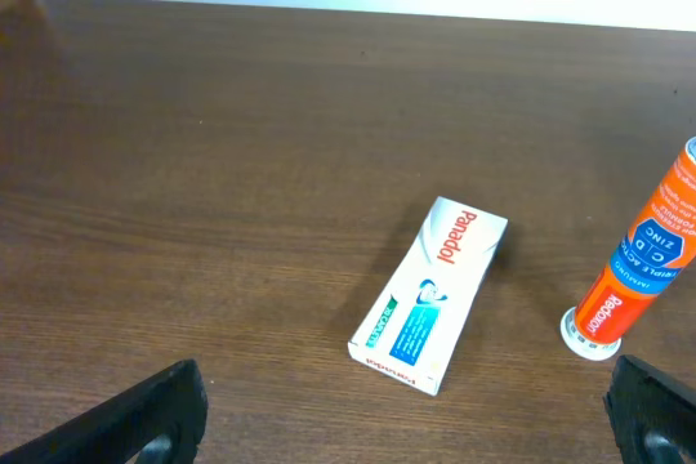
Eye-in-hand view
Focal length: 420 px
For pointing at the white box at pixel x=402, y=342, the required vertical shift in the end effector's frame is down.
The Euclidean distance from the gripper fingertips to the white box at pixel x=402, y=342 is 4.8 in.
